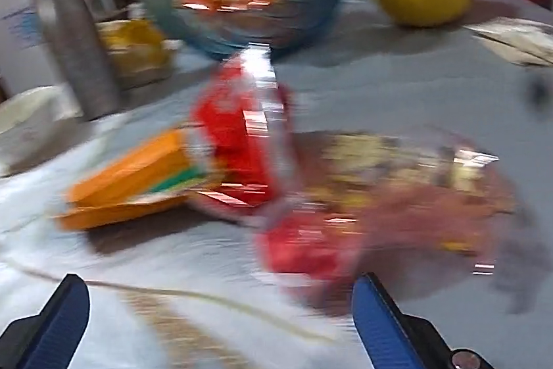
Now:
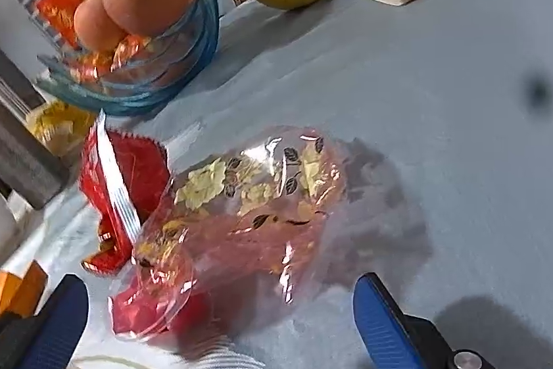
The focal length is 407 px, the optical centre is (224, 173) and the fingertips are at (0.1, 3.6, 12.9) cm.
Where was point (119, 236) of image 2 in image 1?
[264, 172]
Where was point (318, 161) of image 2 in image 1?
[479, 169]
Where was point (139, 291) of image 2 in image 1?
[306, 233]
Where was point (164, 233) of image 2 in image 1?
[333, 182]
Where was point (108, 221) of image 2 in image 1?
[242, 154]
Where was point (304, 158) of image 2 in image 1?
[465, 162]
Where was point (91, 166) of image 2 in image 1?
[225, 95]
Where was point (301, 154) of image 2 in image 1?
[461, 158]
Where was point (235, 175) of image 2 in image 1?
[391, 155]
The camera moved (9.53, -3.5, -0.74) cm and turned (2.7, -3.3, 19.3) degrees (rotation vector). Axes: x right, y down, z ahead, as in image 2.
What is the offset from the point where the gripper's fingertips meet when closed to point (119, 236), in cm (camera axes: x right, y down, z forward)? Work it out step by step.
Match in image 1: (264, 172)
Lens distortion: small
Corrected for the turn = (264, 172) rotated by (-2.7, 3.3, -19.3) degrees = (288, 174)
Disparity in x = 288 - 119 = 169 px
Pixels from centre = 288 - 224 = 64 px
Depth = (focal length · move right - pixels from centre · move ahead) / disparity = (407 · 9.53 - 64 · (-0.74)) / 169 = (3878.71 - (-47.36)) / 169 = 3926.07 / 169 = 23.2 cm
Right of the camera ≈ -6.2 cm
Down from the camera ≈ 3.7 cm
From the fingertips = (right, down, depth) - fingertips = (-6.2, 3.7, 23.2) - (0.1, 3.6, 12.9) = (-6.3, 0.1, 10.3) cm
Would closing now pinch that exact spot? no
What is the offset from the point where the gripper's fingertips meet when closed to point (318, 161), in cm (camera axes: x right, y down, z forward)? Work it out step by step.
Match in image 1: (479, 169)
Lens distortion: too large to triangulate
Depth by eye ≈ 18.7 cm
Right of the camera = (x - centre x) · depth / focal length = (318 - 224) · 18.7 / 407 = 4.3 cm
Down from the camera = (y - centre y) · depth / focal length = (161 - 173) · 18.7 / 407 = -0.6 cm
From the fingertips = (right, down, depth) - fingertips = (4.3, -0.6, 18.7) - (0.1, 3.6, 12.9) = (4.2, -4.2, 5.8) cm
Would closing now pinch that exact spot? no
